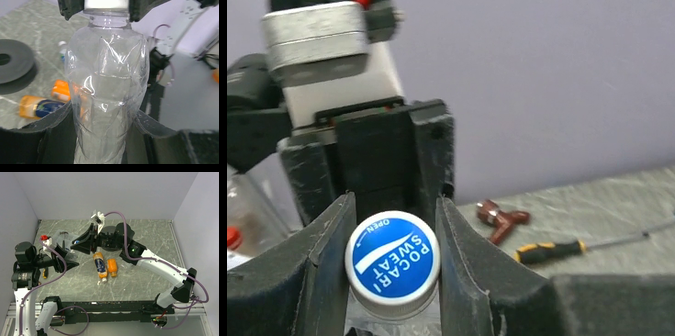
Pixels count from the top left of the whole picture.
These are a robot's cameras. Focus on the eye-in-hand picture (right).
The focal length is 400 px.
how far from the blue-topped cap near (391, 267) are the gripper tips right now
Reply in plain English.
Answer: The fingertips are 0.04 m from the blue-topped cap near (391, 267).
